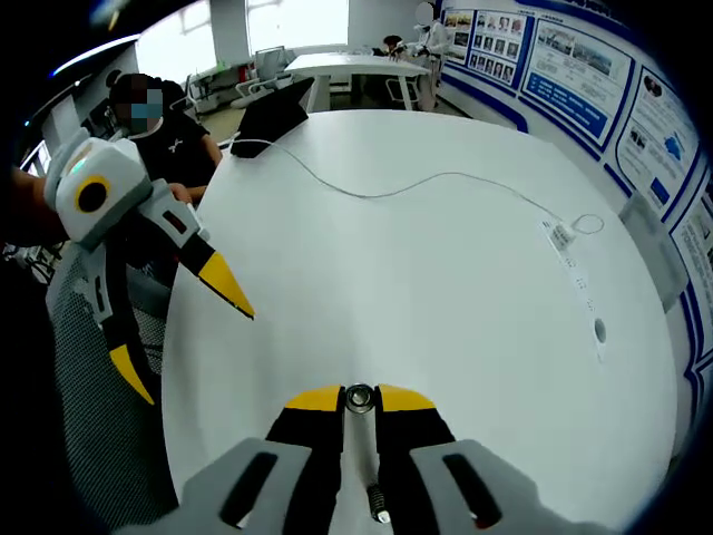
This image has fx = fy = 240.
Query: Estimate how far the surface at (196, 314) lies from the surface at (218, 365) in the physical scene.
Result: 6.9 centimeters
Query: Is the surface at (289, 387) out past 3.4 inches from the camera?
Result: Yes
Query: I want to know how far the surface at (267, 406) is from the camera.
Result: 17.7 centimeters
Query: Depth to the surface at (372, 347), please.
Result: 21.1 centimeters
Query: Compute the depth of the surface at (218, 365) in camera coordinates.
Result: 19.2 centimeters
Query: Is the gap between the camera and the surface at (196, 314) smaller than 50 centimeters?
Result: Yes
